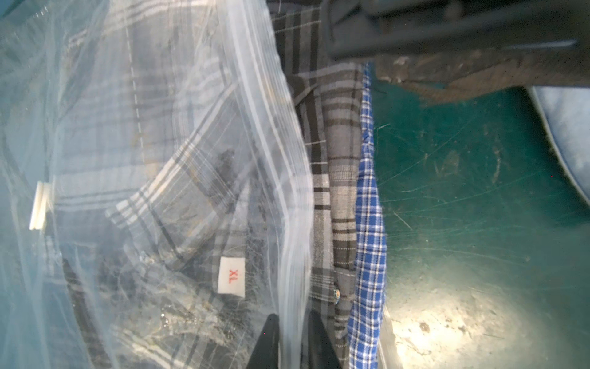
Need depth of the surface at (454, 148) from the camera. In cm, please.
12.3cm
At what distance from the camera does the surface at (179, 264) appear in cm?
12.3cm
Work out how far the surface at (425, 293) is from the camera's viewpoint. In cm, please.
12.5cm
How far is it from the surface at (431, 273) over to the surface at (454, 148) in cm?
7.1cm
